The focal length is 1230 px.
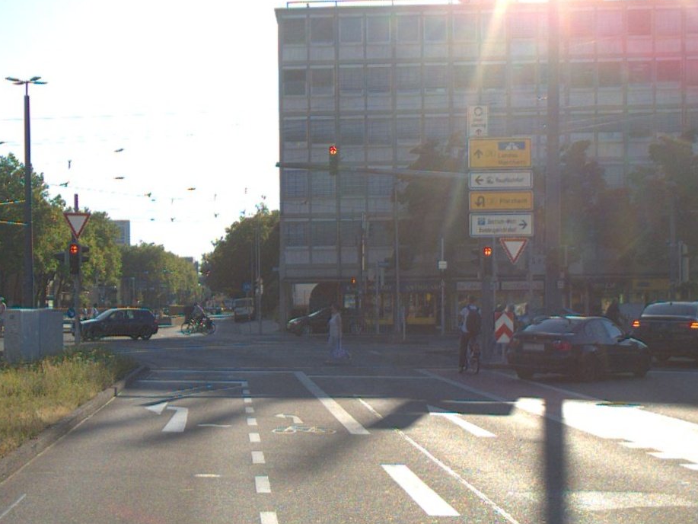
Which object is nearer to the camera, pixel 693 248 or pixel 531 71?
pixel 693 248

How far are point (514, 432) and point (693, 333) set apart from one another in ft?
60.6

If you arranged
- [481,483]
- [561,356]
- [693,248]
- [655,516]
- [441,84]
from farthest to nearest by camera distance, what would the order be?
[441,84]
[693,248]
[561,356]
[481,483]
[655,516]

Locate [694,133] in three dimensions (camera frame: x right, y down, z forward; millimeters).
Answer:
(19881, -7027, 72786)

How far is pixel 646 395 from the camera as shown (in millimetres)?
23022

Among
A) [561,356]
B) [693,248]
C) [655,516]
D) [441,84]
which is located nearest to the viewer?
[655,516]

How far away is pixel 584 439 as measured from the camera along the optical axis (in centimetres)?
1522

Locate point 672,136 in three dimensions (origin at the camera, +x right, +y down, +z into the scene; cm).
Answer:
(2022, -743, 7894)

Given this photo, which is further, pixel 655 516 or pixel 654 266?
pixel 654 266

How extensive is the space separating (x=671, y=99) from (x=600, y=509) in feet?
238

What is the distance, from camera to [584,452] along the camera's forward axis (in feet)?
44.7

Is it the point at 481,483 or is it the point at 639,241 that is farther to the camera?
the point at 639,241

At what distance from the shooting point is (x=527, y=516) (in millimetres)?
9302

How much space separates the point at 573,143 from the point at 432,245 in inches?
395

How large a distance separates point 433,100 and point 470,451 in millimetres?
66169

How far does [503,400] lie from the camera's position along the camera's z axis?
21.2m

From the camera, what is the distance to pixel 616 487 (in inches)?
431

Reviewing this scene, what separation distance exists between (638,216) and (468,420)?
195ft

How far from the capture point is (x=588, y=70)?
78928mm

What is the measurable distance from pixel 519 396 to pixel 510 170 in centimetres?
1532

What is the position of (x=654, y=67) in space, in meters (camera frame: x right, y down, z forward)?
(19.13, -11.61, 79.09)

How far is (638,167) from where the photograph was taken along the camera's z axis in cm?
7433

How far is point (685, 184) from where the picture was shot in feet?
235
